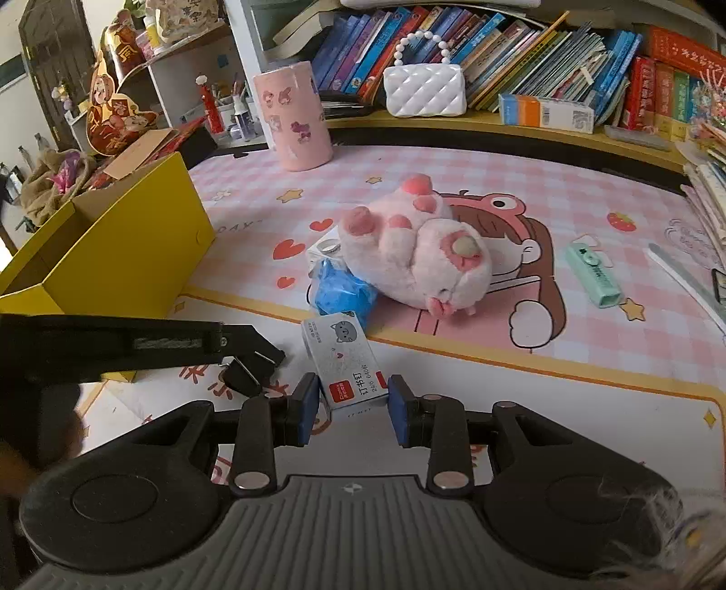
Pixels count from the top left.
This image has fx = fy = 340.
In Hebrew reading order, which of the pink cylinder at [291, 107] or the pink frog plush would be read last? the pink cylinder
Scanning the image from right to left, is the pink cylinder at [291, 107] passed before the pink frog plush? no
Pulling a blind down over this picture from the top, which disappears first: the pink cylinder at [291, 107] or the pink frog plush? the pink cylinder
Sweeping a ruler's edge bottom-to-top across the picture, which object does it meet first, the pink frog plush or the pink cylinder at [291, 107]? the pink frog plush
